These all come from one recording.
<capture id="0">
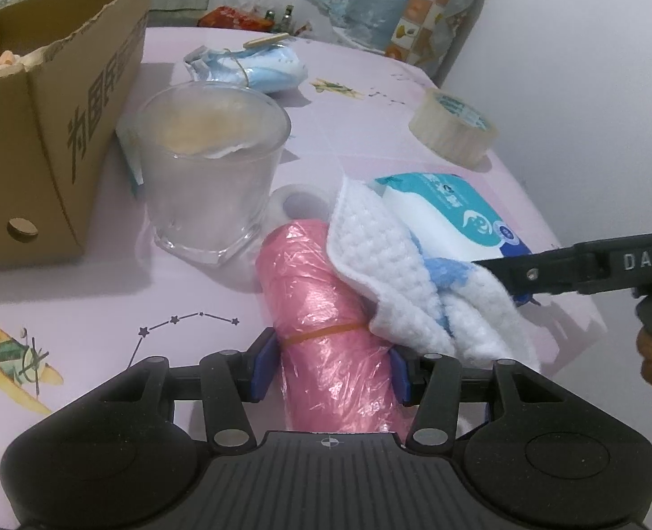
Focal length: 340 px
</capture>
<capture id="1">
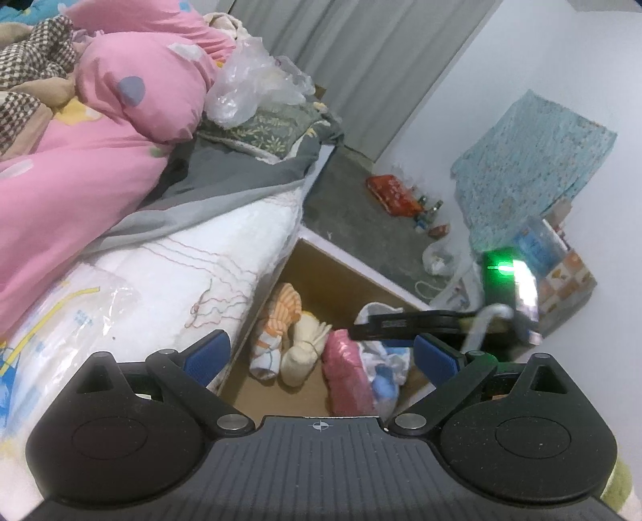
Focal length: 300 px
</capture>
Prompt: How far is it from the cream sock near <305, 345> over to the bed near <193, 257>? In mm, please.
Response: The distance is about 158 millimeters.

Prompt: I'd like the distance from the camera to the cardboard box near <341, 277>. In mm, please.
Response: It's roughly 376 millimeters from the lens.

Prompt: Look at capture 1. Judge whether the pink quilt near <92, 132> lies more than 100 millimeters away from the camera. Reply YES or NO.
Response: YES

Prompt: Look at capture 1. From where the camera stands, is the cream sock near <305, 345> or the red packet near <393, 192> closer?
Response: The closer one is the cream sock.

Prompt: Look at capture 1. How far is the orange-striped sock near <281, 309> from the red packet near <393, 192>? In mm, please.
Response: That's roughly 1878 millimeters.

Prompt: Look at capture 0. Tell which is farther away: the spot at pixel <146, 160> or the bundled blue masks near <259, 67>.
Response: The farther one is the bundled blue masks near <259, 67>.

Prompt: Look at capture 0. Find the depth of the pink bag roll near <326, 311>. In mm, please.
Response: I'd estimate 135 millimeters.

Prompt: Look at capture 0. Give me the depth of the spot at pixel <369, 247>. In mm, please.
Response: Looks like 139 millimeters.

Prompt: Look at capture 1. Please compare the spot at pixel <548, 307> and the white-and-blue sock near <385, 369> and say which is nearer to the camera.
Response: I'd say the white-and-blue sock near <385, 369>.

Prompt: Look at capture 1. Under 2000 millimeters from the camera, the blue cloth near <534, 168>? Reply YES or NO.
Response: YES

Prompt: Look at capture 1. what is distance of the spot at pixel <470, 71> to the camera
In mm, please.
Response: The spot at pixel <470, 71> sits about 1834 millimeters away.

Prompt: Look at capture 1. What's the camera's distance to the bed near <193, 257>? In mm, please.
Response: Approximately 306 millimeters.

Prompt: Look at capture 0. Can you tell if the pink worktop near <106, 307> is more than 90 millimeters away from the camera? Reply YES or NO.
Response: YES

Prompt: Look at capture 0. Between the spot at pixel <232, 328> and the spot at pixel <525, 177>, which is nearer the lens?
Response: The spot at pixel <232, 328>.

